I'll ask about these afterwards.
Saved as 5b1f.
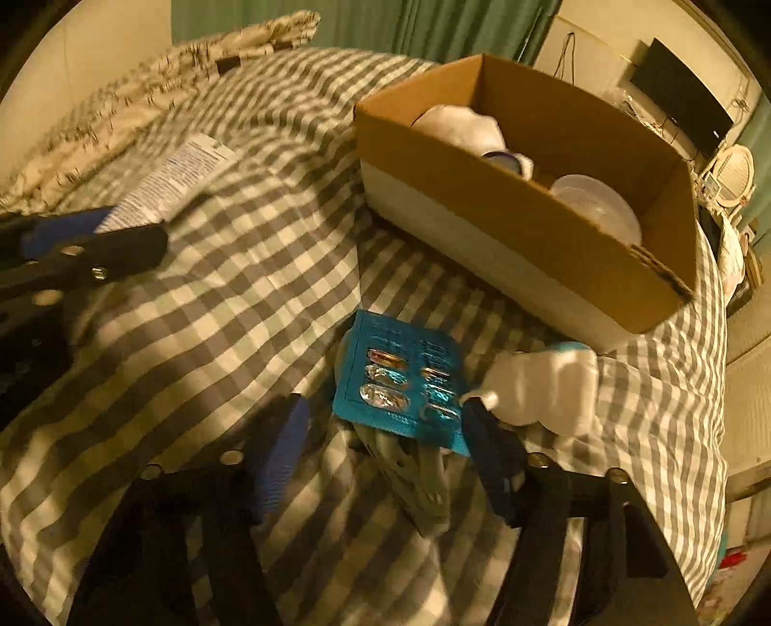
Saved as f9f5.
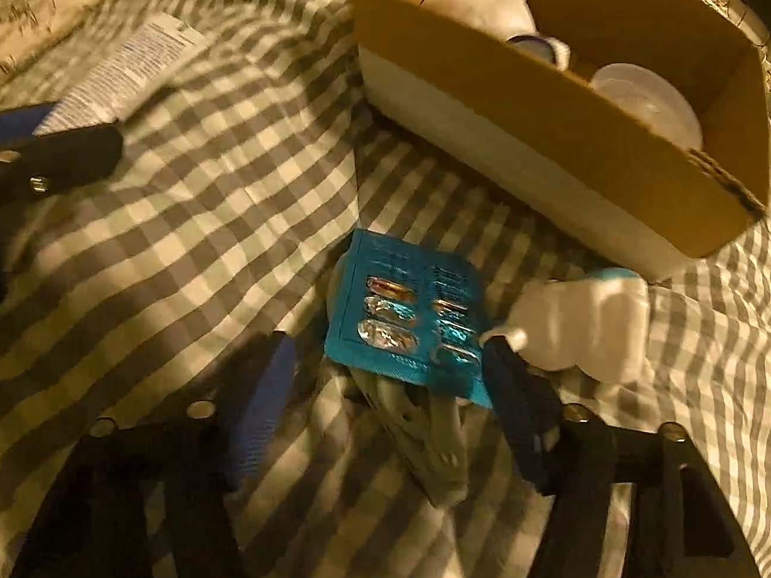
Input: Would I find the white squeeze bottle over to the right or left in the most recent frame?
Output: Right.
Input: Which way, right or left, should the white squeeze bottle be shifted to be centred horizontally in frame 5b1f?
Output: Left.
